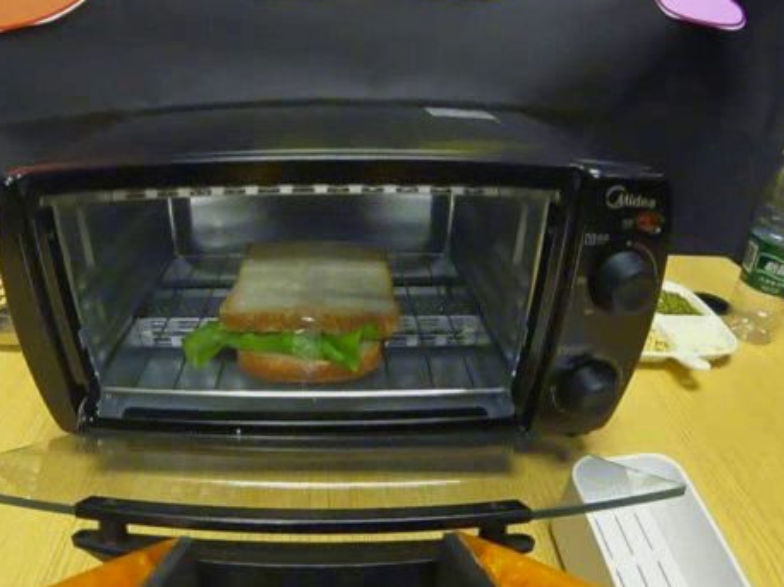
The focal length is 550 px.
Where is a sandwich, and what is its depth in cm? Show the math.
Pixel: (309, 308)
Edge pixels: (220, 312), (398, 312)
Size in pixels = 398 - 220 = 178 px
True size ≈ 9.5 cm
Depth = focal length * true size / size in pixels = 550 * 9.5 / 178 = 29.4 cm
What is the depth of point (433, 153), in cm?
22.2
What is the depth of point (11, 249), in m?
0.227
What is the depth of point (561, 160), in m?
0.220
